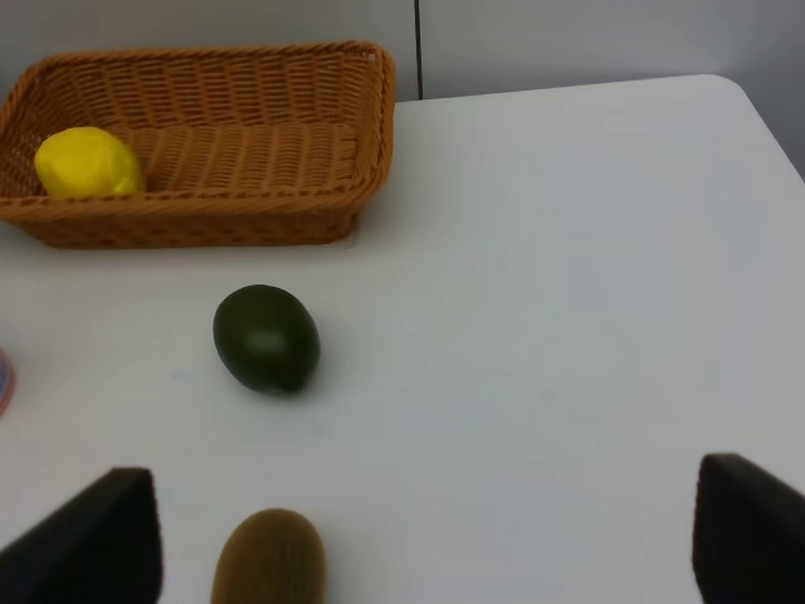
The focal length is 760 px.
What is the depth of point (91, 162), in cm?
53.4
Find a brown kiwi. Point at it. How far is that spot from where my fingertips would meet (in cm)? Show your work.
Where the fingertips would meet: at (429, 502), depth ≈ 12.0 cm
Brown kiwi: at (267, 559), depth ≈ 34.9 cm
Ahead = object depth - fingertip depth = 34.9 - 12.0 = 22.9 cm
Right of the fingertips ≈ -6.5 cm
Down from the fingertips ≈ 8.4 cm
Straight-line distance = sqrt(ahead^2 + right^2 + down^2) = sqrt(22.9^2 + (-6.5)^2 + 8.4^2) = 25.2 cm
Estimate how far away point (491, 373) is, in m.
0.469
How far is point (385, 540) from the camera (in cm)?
39.8
